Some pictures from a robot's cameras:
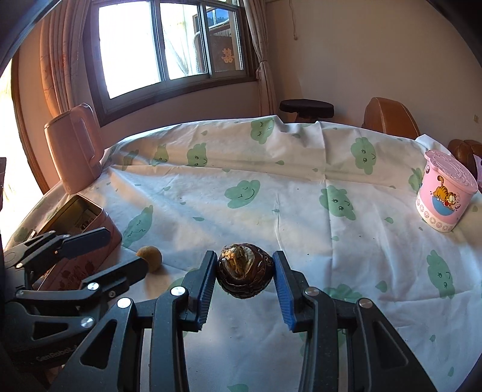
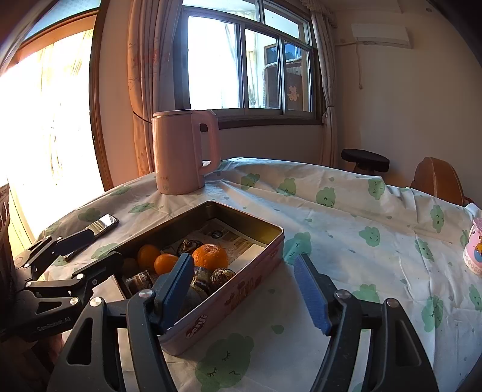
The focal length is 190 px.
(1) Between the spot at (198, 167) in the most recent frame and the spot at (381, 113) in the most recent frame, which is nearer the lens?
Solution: spot at (198, 167) in the most recent frame
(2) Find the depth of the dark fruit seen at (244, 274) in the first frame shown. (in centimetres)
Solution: 10.1
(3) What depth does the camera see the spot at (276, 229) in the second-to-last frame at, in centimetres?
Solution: 18.9
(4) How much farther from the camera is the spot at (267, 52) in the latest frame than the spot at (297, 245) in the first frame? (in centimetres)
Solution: 116.5
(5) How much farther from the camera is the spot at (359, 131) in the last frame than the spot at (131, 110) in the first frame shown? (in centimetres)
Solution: 96.4
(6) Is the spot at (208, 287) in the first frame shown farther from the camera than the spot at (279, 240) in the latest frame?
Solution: no
